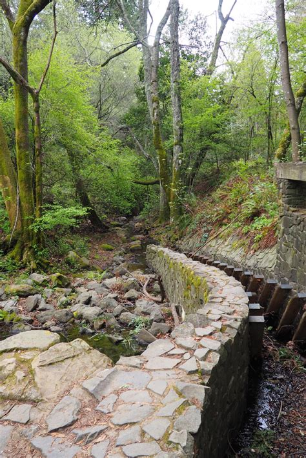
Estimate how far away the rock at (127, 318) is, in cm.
619.5
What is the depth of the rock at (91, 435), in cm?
200.6
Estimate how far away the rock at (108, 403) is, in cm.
229.7
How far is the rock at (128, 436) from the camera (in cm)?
195.0
